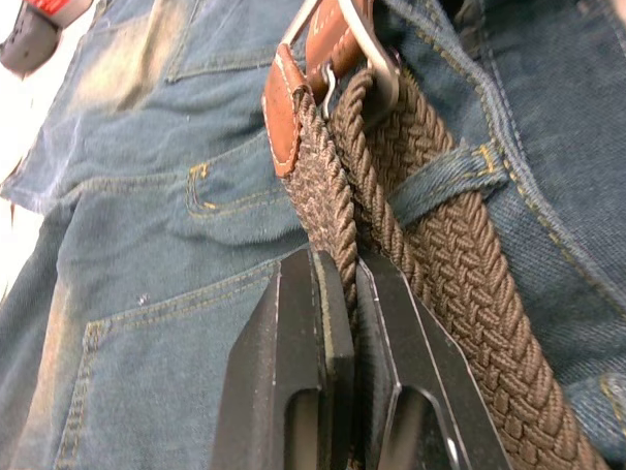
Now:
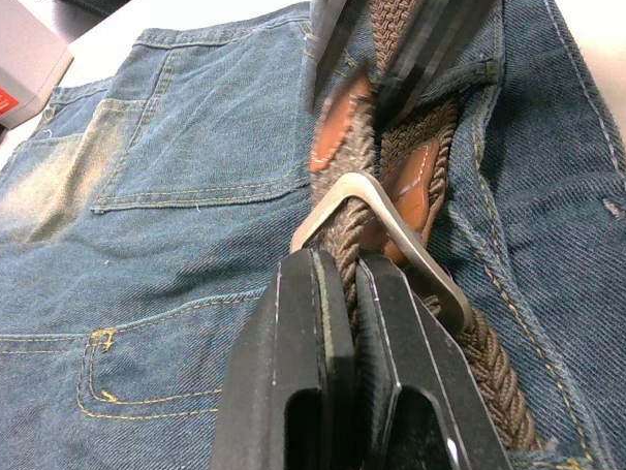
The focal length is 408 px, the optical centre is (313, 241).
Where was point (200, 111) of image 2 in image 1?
out of view
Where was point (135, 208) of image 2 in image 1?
[204, 73]
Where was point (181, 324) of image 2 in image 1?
[258, 148]
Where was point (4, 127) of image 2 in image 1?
[58, 26]
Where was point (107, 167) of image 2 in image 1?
[174, 43]
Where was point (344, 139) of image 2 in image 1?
moved
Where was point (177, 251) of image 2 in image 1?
[247, 96]
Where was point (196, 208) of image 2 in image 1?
[257, 67]
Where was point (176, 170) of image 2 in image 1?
[236, 38]
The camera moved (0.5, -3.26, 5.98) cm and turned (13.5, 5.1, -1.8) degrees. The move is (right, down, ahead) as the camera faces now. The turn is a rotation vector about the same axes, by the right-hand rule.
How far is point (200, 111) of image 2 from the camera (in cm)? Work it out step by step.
Same point in image 1: out of view, so can't triangulate
Depth by eye ≈ 26.5 cm
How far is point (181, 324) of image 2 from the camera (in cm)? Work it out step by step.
Same point in image 1: (258, 148)
Lens distortion: small
Corrected for the turn = (258, 148) rotated by (-13.5, -5.1, 1.8) degrees = (224, 243)
Shift in y = 243 - 324 = -81 px
Pixels from centre = 243 - 241 = 2 px
Depth = (focal length × move down - pixels from centre × move ahead) / shift = (408 × (-3.26) - 2 × 5.98) / (-81) = (-1330.08 - 11.96) / (-81) = -1342.04 / (-81) = 16.6 cm
